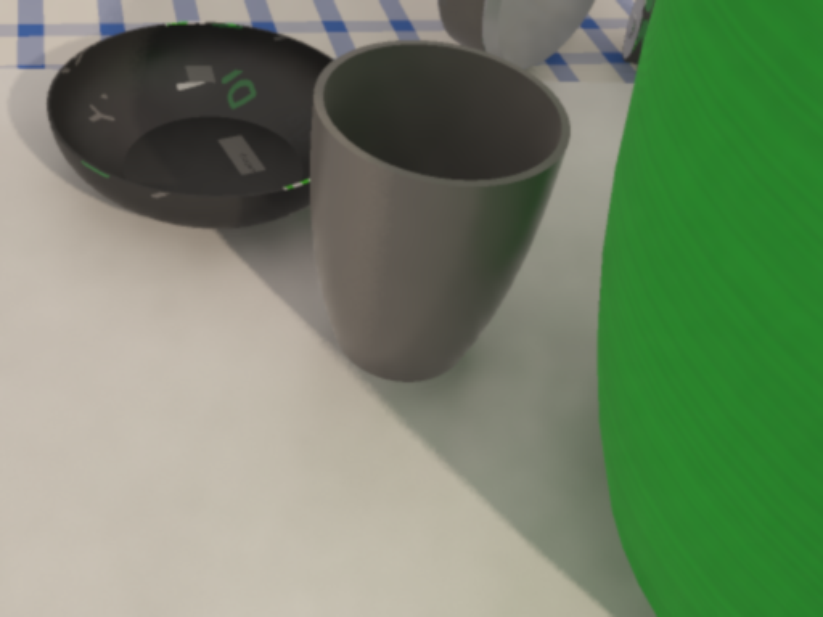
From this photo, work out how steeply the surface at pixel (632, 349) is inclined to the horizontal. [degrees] 80
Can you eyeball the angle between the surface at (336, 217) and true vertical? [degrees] 3
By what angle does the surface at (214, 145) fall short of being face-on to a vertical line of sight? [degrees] 0
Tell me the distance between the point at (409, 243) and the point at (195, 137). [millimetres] 154
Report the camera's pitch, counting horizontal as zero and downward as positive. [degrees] 45
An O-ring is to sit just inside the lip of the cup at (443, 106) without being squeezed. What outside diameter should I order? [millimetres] 61
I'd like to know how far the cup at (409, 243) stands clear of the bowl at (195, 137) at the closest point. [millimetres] 17
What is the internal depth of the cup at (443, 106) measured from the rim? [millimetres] 79
